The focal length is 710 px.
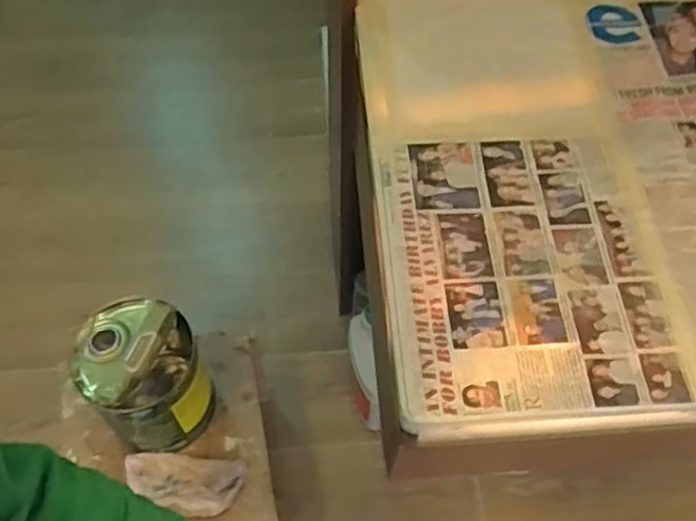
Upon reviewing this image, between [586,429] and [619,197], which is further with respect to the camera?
[619,197]

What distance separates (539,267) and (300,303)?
1026 millimetres

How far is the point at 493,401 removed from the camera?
605mm

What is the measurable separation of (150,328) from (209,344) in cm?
21.4

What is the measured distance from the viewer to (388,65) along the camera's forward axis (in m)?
0.890

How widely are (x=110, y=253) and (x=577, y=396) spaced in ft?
4.215

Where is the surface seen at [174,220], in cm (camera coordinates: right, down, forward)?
(-42.2, -9.9, 172.1)

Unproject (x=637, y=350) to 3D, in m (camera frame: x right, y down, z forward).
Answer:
(0.259, 0.080, 0.630)

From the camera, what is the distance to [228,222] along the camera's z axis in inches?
68.63

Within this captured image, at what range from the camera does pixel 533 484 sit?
1.363m

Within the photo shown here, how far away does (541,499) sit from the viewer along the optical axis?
135.8 centimetres

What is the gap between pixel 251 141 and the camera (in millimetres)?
1848

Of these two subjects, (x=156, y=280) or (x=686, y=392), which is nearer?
(x=686, y=392)

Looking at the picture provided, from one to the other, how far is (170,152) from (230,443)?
93.0 centimetres

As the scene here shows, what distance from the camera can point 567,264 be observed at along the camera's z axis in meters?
0.680

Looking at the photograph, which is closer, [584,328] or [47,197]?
[584,328]

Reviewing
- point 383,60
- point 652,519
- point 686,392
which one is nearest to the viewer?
point 686,392

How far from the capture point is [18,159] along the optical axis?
1725mm

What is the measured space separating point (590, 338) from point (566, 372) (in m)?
0.042

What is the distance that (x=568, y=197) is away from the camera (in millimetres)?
723

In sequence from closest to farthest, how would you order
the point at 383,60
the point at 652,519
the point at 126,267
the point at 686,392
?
the point at 686,392
the point at 383,60
the point at 652,519
the point at 126,267

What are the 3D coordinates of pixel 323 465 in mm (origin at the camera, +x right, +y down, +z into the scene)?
(-49, 411, 1411)

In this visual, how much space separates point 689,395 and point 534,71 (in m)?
0.452
